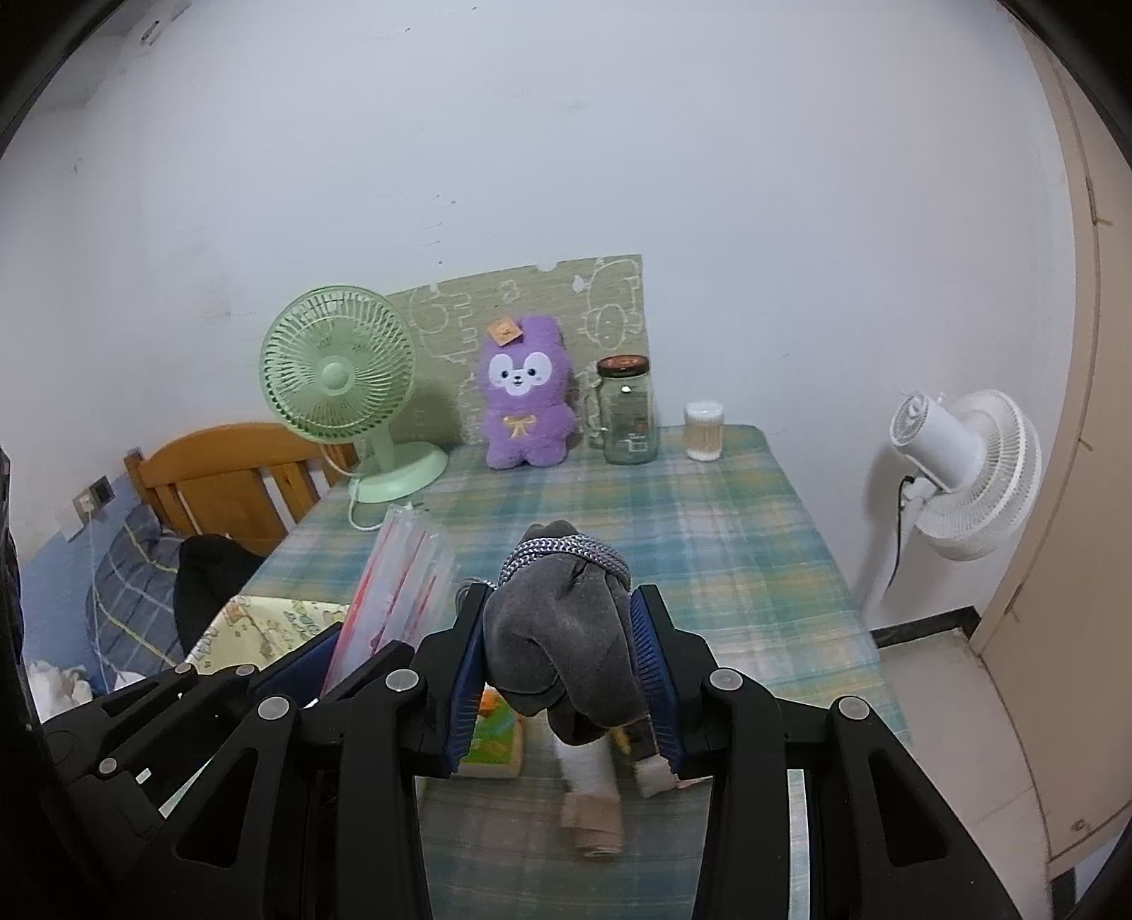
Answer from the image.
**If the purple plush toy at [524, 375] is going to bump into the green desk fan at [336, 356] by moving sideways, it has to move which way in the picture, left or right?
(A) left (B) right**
(A) left

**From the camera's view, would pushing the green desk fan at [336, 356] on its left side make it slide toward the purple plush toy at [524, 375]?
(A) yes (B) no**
(A) yes

